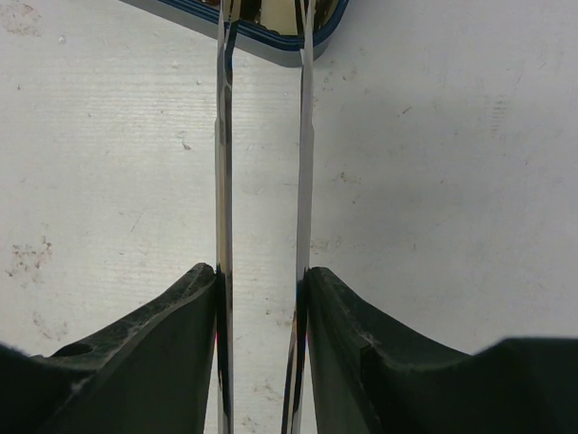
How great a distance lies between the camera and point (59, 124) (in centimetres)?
23.6

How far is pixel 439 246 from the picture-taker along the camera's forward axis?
0.253 metres

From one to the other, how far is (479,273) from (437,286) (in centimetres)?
2.6

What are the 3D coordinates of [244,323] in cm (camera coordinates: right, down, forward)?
(-2.8, 6.8, 26.3)

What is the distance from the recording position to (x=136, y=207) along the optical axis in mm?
247

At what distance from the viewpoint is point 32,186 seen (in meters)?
0.244

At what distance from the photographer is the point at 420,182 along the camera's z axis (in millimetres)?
245

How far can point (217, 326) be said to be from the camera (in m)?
0.145

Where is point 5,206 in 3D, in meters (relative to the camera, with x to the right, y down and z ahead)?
(-0.177, -0.007, 0.246)

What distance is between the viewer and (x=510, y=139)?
0.786 ft

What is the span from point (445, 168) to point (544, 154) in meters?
0.056

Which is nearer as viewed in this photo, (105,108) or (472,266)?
(105,108)

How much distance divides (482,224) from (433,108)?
0.074 m

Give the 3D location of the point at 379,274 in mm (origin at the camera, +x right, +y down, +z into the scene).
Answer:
(55, 35, 256)

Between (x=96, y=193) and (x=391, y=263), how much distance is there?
184 mm

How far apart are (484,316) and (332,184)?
12.7 cm

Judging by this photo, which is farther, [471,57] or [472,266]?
[472,266]

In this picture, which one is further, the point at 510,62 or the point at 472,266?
the point at 472,266

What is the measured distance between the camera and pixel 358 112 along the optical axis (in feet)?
0.775

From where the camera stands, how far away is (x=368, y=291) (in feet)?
0.848

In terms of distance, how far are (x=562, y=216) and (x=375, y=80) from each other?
0.448 ft
